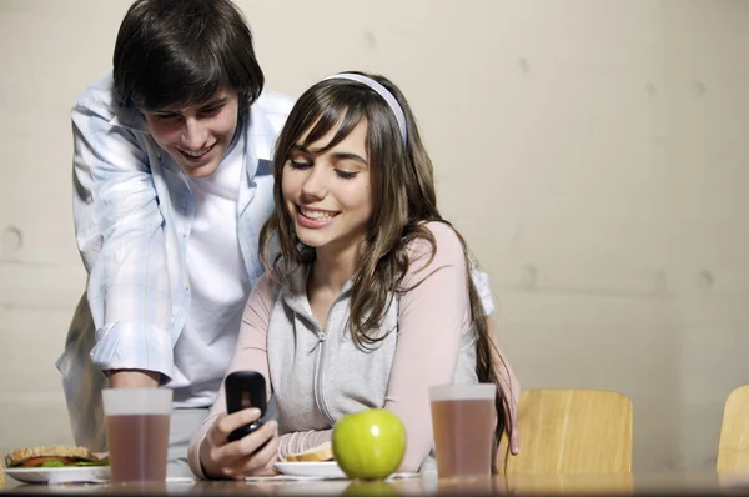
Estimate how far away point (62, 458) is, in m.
1.433
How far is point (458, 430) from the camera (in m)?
1.164
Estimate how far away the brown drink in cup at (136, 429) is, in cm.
116.3
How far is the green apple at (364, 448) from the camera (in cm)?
116.0
